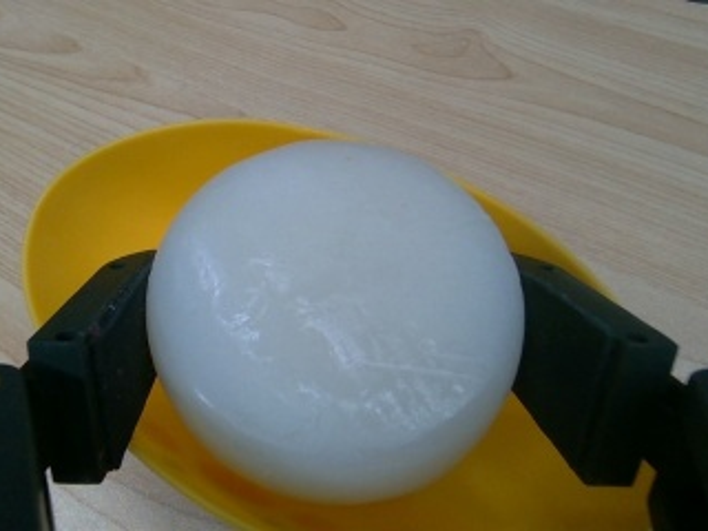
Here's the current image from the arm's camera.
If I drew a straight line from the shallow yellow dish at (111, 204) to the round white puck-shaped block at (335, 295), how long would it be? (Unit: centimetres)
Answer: Around 6.7 cm
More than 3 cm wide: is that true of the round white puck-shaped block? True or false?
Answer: True
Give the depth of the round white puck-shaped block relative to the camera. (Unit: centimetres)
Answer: Around 7.2 cm
